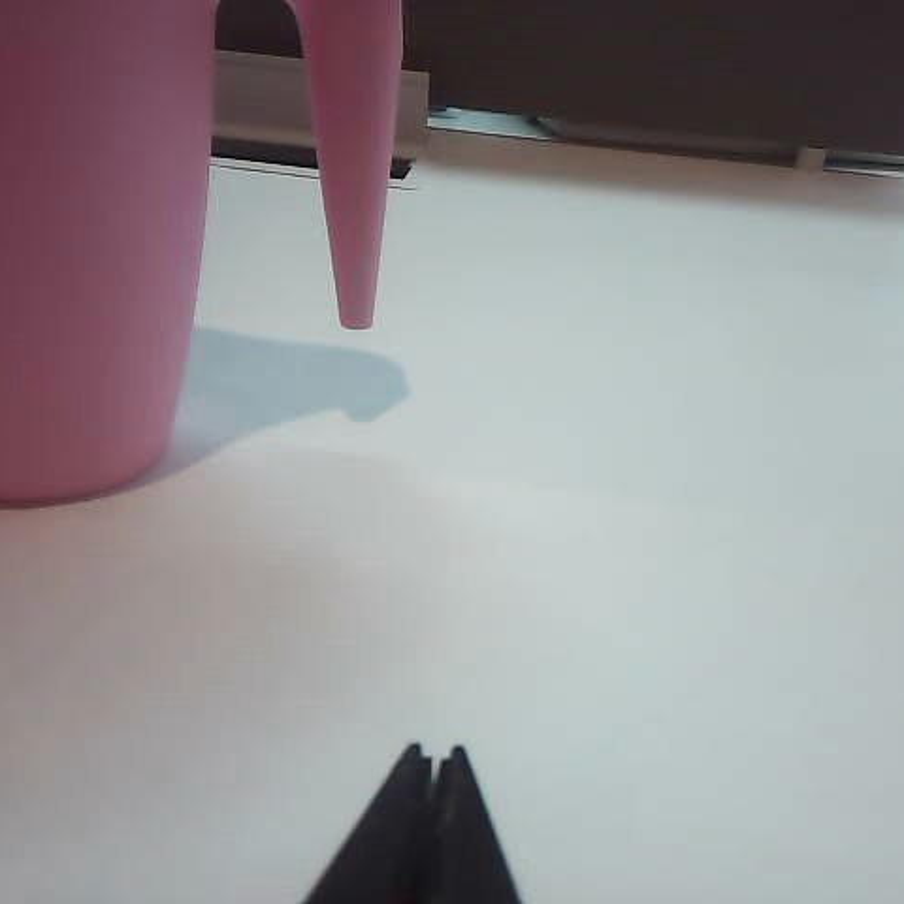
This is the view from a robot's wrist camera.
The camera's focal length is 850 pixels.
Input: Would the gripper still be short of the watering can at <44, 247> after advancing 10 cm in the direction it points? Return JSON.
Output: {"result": true}
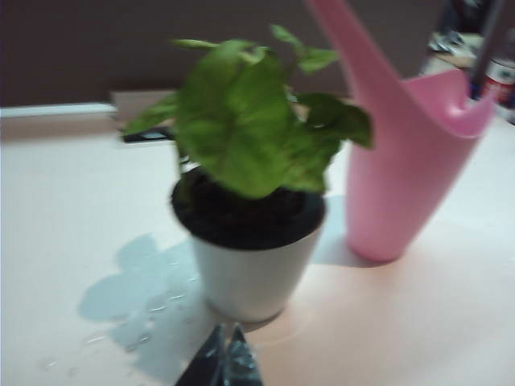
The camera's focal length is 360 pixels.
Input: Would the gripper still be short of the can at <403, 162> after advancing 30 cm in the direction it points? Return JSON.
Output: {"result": false}
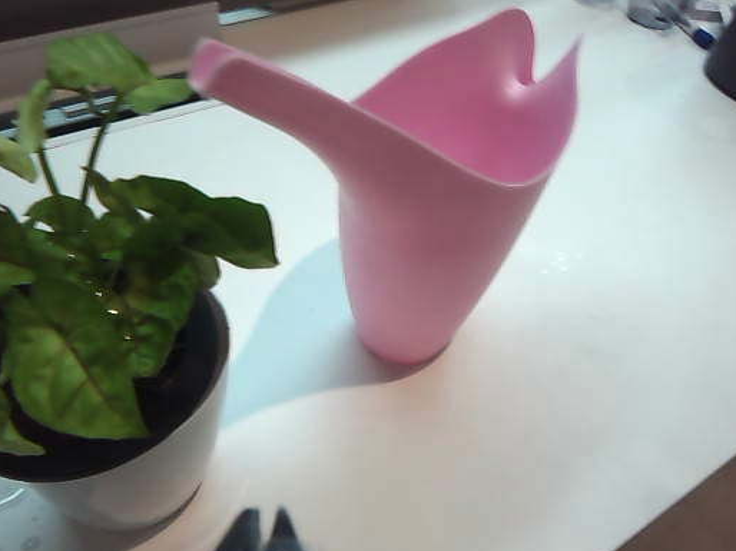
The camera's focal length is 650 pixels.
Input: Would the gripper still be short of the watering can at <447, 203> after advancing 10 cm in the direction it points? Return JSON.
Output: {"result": true}
